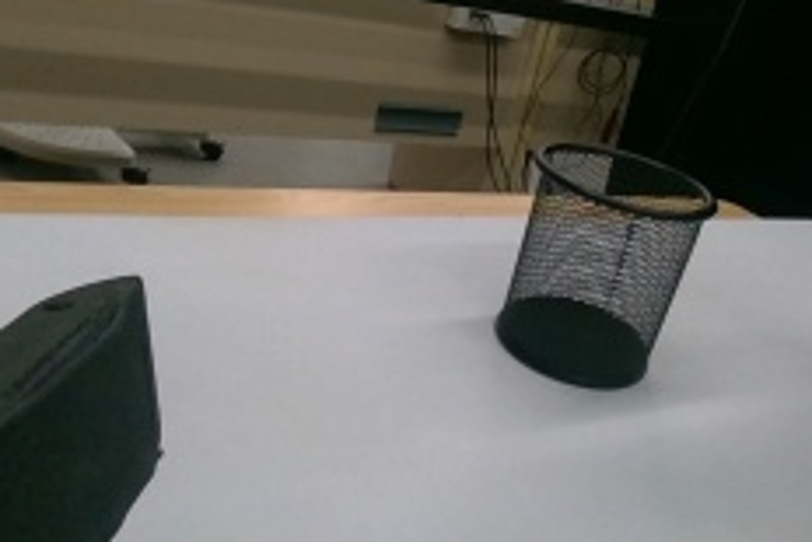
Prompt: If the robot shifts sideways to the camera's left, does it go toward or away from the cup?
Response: away from

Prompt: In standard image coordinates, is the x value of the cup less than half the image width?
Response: no

